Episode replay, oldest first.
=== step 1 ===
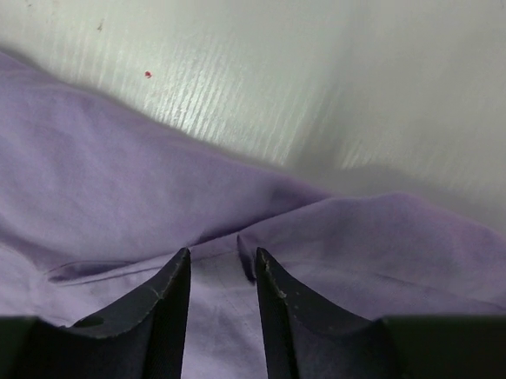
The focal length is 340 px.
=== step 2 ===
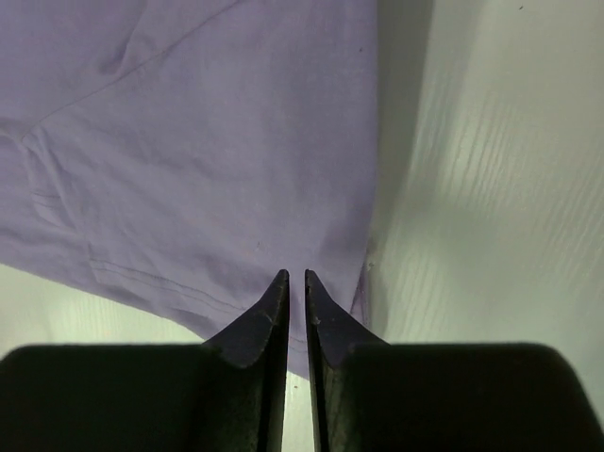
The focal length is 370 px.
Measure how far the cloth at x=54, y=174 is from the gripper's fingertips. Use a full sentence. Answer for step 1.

The straight-line distance between the gripper tips and the cloth at x=54, y=174 is 9.1 centimetres.

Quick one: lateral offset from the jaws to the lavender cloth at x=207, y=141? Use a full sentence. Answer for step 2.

The left/right gap between the gripper fingers and the lavender cloth at x=207, y=141 measures 4.6 centimetres left.

